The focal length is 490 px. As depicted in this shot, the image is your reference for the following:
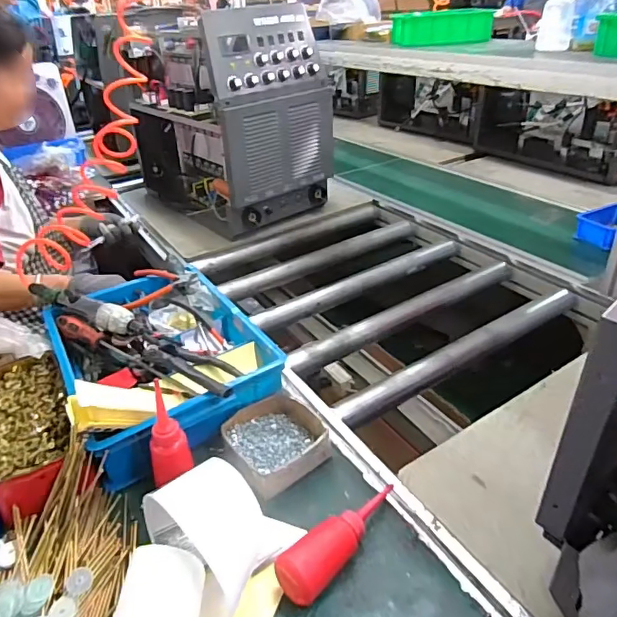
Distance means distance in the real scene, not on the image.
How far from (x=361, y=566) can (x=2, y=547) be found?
0.40 metres

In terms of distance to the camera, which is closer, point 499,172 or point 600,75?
point 600,75

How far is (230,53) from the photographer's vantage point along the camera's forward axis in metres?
1.06

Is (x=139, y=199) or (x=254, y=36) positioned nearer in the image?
(x=254, y=36)

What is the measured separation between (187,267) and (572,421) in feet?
2.29

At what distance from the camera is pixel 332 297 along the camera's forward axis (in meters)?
1.08

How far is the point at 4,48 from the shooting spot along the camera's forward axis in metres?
0.96

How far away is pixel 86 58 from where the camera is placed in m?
2.12

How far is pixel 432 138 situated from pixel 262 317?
1.43 metres

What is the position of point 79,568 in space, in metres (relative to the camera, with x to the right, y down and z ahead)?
(-0.240, 0.270, 0.520)

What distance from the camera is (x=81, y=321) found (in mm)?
794

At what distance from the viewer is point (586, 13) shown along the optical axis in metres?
1.00

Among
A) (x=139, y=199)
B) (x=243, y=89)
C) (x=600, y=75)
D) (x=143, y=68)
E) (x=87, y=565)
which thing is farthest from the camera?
(x=139, y=199)

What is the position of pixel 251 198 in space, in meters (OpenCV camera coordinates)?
(-0.141, -0.274, 1.207)

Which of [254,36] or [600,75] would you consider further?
[254,36]

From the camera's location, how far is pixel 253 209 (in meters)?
1.23

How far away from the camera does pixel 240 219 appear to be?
1221 mm

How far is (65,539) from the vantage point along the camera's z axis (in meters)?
0.54

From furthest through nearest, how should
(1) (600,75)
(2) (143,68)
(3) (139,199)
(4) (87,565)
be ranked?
(3) (139,199)
(2) (143,68)
(1) (600,75)
(4) (87,565)

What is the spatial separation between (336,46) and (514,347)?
125.0 cm

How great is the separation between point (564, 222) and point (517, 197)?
21.2 centimetres

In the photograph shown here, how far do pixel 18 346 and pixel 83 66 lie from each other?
75.10 inches

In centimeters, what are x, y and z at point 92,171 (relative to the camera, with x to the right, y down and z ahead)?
(-78.6, -49.8, 173.0)
